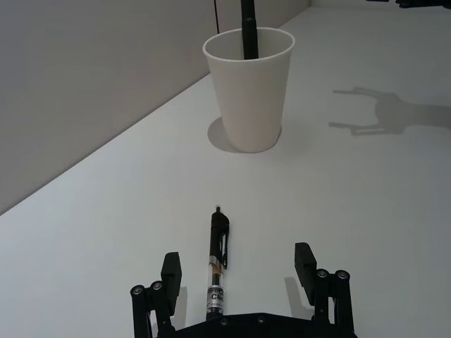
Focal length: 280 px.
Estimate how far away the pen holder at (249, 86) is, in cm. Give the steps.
Real size ~ 7.1 cm
Edge pixels: (217, 98), (287, 79)
Size in the image = sqrt((287 - 217)**2 + (98 - 79)**2) = 73 px
Distance from the camera = focal length * real size / size in the image = 280 * 7.1 / 73 = 27.2 cm
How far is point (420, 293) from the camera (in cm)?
19.6
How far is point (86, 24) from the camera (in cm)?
28.7
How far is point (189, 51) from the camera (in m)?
0.42
